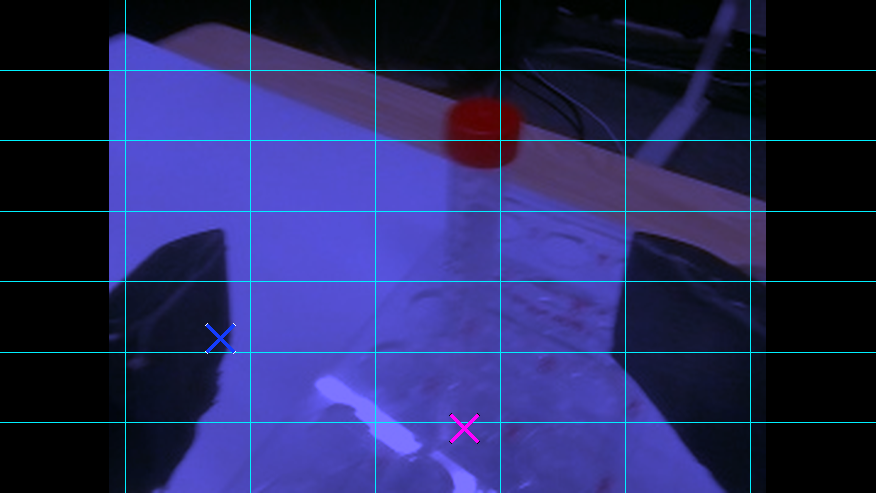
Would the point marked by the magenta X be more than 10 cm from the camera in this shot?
Yes
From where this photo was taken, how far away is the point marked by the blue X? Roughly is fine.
8 cm
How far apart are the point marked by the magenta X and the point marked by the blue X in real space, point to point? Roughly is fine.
8 cm
